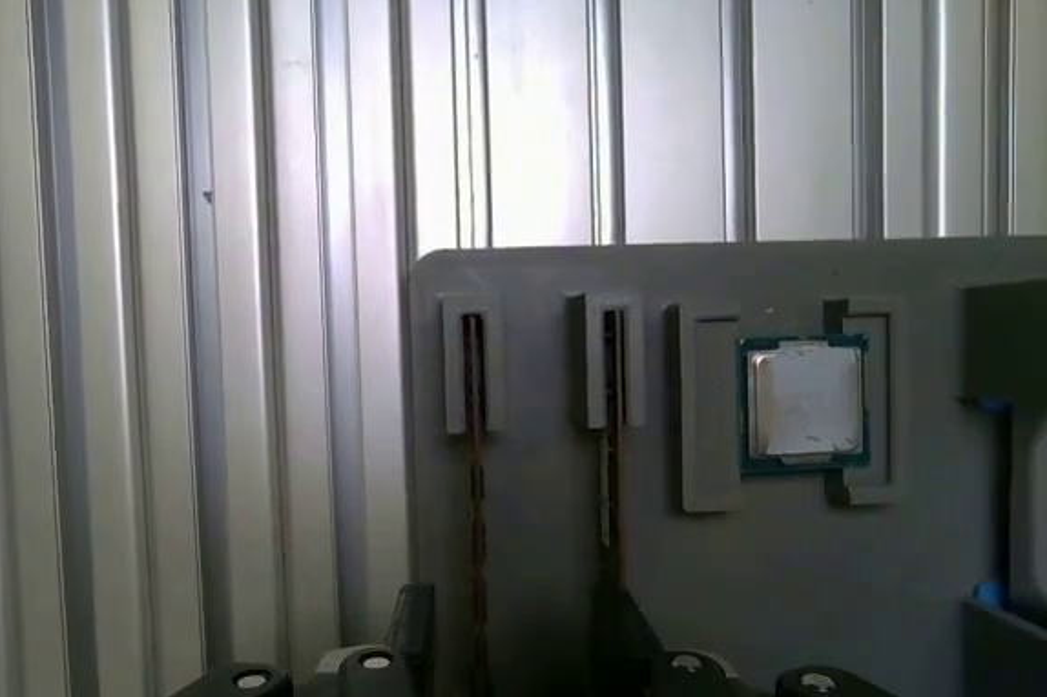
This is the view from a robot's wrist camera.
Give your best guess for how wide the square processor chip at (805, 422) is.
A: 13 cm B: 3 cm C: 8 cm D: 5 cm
B: 3 cm
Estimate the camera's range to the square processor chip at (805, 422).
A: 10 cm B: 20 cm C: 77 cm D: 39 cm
B: 20 cm
